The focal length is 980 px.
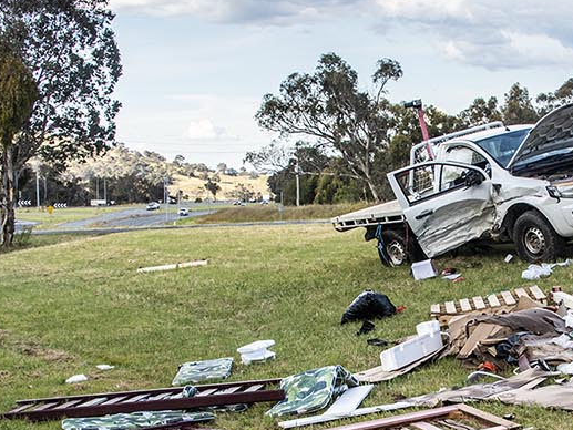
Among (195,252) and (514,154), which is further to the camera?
(195,252)

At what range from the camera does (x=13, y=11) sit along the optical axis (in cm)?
4039

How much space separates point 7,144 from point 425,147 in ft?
78.6

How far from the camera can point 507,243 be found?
49.8 ft

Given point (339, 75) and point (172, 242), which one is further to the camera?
point (339, 75)

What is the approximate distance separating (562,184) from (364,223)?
158 inches

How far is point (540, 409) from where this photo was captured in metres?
7.07

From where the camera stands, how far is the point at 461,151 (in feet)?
48.9

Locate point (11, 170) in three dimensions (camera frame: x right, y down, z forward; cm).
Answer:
(-986, -159, 3902)

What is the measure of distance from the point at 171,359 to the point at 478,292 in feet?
13.3

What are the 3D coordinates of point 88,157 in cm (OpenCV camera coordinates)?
(-797, -231, 4327)

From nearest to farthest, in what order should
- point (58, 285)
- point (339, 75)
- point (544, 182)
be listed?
1. point (544, 182)
2. point (58, 285)
3. point (339, 75)

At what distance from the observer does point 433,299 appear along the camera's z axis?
1310 centimetres

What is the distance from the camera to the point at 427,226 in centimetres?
1518

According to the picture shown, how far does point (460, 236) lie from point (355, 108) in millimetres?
39191

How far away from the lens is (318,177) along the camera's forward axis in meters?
68.8

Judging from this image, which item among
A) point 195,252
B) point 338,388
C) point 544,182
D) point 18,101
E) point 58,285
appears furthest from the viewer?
point 18,101

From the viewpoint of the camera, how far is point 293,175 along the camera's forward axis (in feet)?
233

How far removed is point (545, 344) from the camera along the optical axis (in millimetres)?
8877

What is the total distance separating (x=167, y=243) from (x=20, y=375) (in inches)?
671

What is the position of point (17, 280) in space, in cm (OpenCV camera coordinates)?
(-566, 146, 2265)

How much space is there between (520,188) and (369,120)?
4013 cm

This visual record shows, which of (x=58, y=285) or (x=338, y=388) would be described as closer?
(x=338, y=388)
